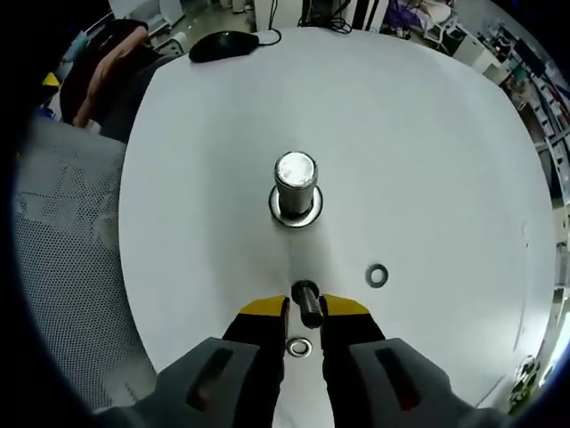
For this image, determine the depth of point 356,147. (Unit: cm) 15.5 centimetres
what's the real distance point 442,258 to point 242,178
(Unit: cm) 19.6 centimetres
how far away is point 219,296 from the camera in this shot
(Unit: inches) 5.1 inches
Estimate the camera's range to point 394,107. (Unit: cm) 16.9 centimetres
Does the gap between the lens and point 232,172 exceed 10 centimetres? Yes
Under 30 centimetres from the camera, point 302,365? Yes
